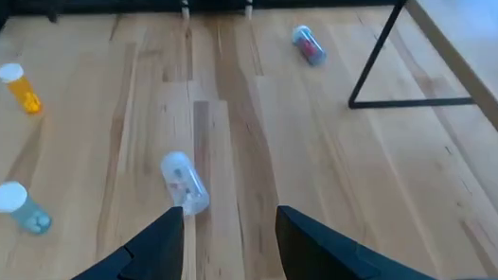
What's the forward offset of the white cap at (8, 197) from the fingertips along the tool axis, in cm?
Around 13.7cm to go.
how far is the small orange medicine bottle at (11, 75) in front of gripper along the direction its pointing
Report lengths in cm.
Close to 26.9cm.
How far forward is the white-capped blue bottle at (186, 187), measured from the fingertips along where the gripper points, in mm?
190mm ahead.
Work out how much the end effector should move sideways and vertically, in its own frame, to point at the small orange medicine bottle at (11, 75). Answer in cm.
Move the gripper 23.6cm to the left and 3.1cm up.
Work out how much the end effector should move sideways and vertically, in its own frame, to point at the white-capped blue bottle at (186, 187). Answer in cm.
The sideways and vertical offset from the gripper's axis to the white-capped blue bottle at (186, 187) is 3.1cm to the left and 7.5cm down.
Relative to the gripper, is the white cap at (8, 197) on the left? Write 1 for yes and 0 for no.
1
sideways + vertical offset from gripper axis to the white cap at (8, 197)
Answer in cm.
In the gripper's frame, pointing the fingers straight at the white cap at (8, 197) calls for a shift of 17.9cm to the left and 6.0cm down.
